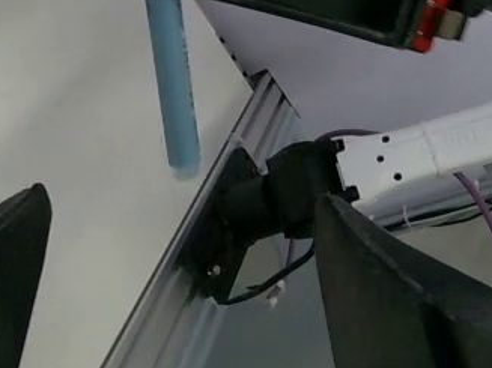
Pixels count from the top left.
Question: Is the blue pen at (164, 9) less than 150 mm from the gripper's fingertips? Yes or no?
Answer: yes

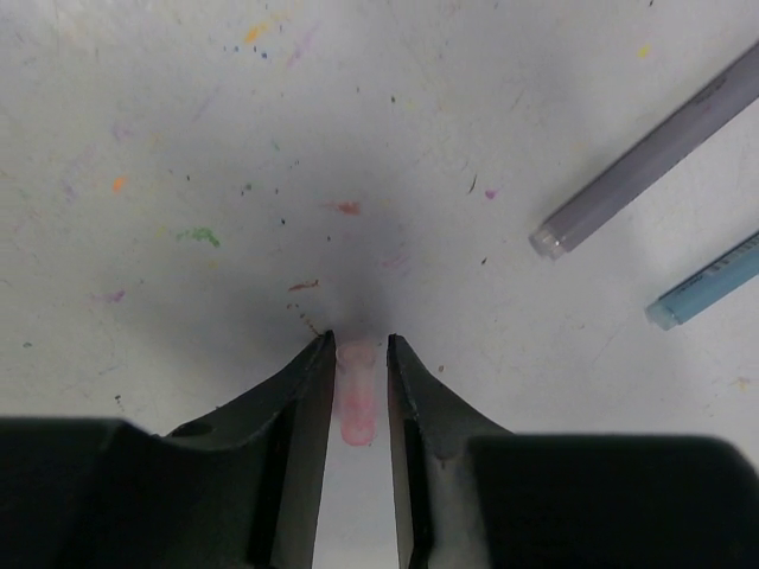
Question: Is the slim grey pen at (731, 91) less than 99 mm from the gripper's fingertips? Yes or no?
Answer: no

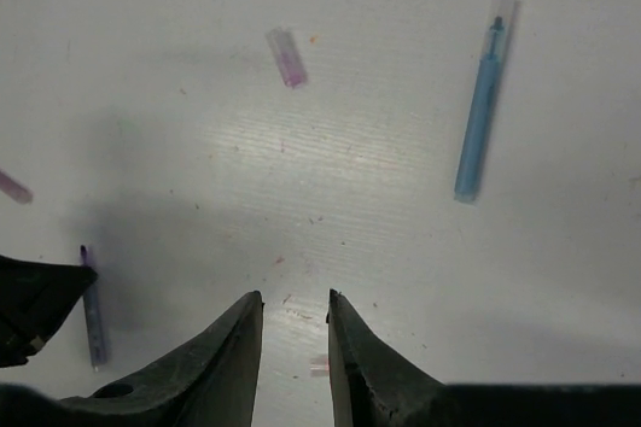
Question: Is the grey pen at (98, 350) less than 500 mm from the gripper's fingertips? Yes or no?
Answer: yes

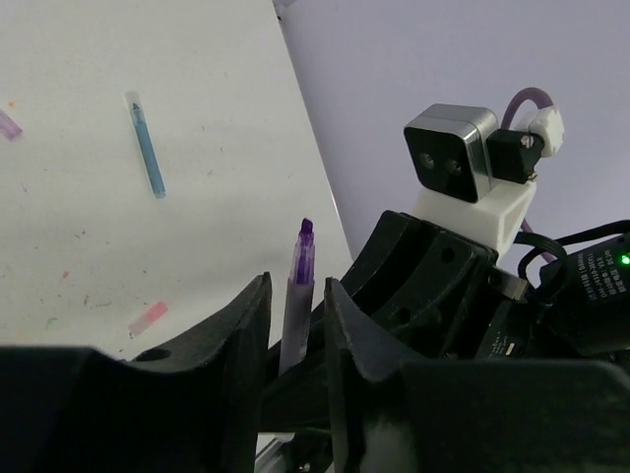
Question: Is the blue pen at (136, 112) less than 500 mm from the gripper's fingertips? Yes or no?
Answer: yes

